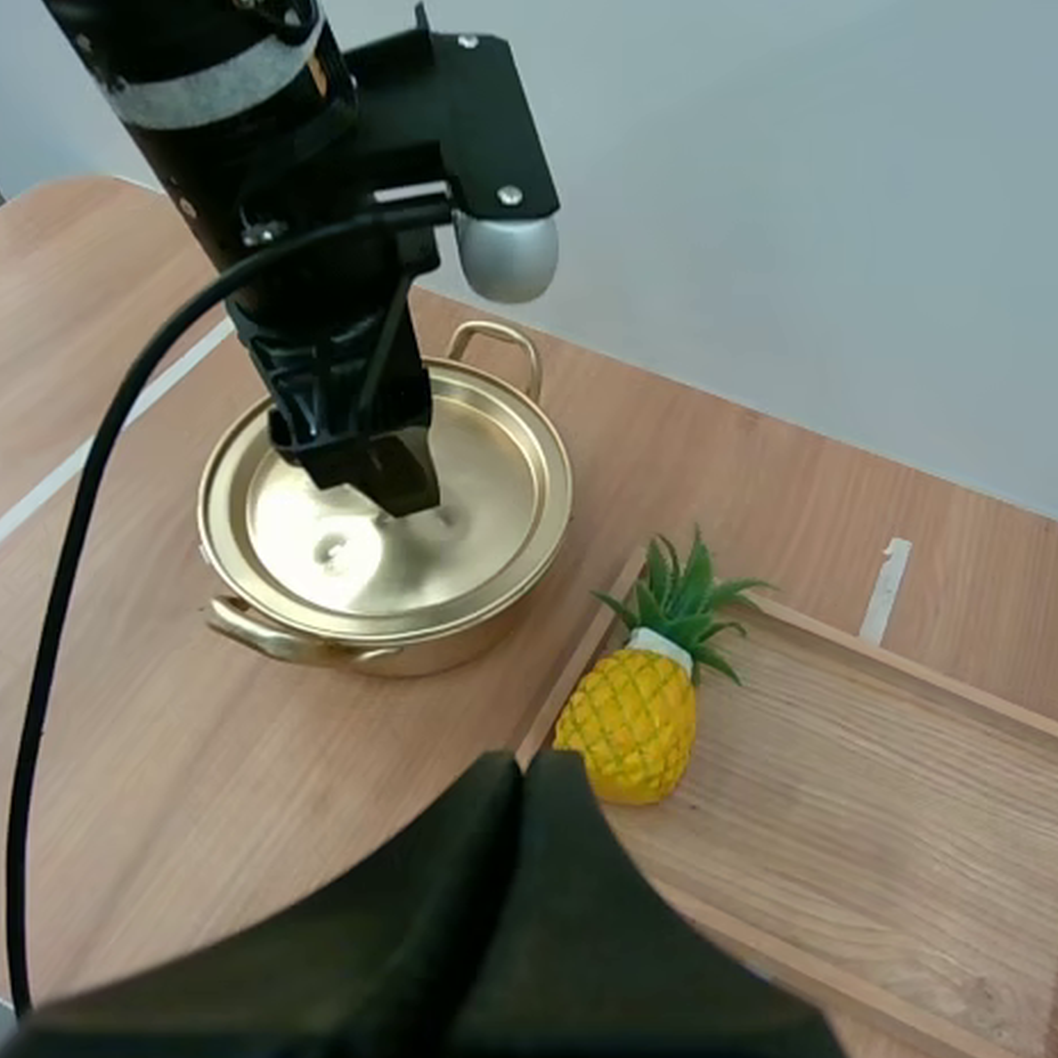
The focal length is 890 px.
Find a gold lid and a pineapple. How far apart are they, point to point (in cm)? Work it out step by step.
Gold lid: at (320, 562), depth ~ 38.8 cm
Pineapple: at (630, 723), depth ~ 35.8 cm
Difference across the image ~ 15.1 cm
Depth difference = 38.8 - 35.8 = 3.0 cm
Distance = sqrt(difference across the image**2 + depth difference**2) = sqrt(15.1**2 + 3.0**2) = 15.4 cm
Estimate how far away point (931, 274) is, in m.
0.437
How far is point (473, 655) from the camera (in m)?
0.435
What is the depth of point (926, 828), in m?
0.398
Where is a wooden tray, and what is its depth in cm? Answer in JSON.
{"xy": [888, 835], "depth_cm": 39.6}
